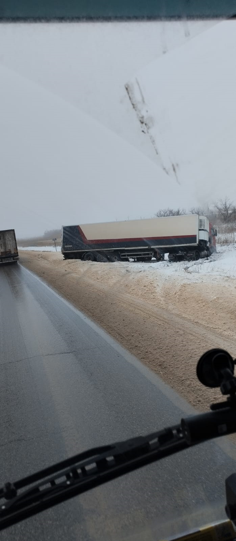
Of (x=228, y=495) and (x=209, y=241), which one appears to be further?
(x=209, y=241)

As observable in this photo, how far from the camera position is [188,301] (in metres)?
9.50

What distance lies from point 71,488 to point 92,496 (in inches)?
61.0

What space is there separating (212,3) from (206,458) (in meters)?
5.28

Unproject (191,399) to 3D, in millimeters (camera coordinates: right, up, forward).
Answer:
(805, -1409, 4051)

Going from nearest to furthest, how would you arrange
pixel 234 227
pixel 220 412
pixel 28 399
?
pixel 220 412
pixel 28 399
pixel 234 227

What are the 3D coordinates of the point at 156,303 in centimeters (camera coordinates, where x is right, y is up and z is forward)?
(102, -87, 988)

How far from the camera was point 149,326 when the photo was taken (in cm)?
737

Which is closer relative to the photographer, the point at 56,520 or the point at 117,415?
the point at 56,520

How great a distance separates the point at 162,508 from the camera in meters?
2.44

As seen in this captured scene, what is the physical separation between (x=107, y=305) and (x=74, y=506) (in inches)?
289

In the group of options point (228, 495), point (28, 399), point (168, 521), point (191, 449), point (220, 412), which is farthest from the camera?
point (28, 399)

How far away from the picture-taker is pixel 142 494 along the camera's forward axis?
2.60 meters

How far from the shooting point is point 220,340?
19.6ft

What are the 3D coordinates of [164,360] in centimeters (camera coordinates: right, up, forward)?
(67, -130, 536)

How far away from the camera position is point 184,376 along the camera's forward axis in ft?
15.5

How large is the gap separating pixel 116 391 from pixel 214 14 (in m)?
5.19

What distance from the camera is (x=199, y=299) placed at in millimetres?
9383

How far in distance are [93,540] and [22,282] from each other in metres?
14.9

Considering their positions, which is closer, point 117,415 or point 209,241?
point 117,415

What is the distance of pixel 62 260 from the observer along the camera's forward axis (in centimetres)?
2903

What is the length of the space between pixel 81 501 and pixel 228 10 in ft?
19.5

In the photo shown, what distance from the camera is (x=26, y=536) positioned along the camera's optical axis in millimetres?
2326
